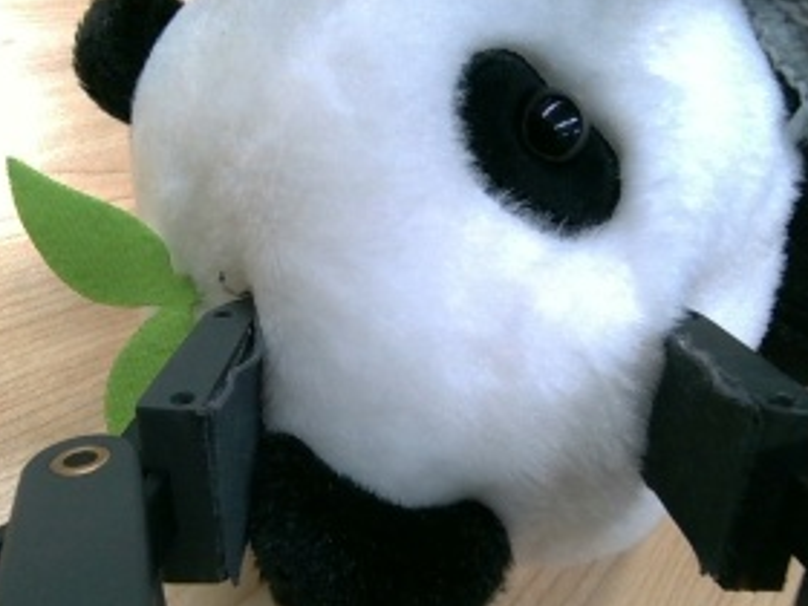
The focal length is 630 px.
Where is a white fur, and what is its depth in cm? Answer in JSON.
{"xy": [466, 327], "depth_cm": 7.2}
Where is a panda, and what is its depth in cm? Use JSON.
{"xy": [489, 174], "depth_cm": 7.3}
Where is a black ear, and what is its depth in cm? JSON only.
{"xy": [385, 572], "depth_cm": 7.2}
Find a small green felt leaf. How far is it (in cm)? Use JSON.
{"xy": [102, 249], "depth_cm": 10.6}
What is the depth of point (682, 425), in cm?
7.2
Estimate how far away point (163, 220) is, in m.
0.101
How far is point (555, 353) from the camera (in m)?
0.074
